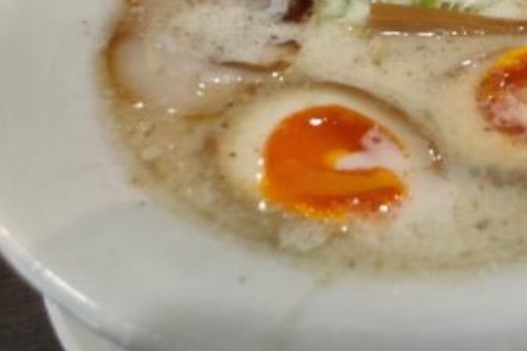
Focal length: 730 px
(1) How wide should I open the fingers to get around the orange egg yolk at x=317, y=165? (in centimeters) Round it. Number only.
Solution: 3
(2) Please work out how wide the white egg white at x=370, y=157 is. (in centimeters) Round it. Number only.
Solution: 4
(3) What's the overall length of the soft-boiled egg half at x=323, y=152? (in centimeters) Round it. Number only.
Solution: 5
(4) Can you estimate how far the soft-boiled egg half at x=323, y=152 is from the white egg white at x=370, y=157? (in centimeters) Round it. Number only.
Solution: 1
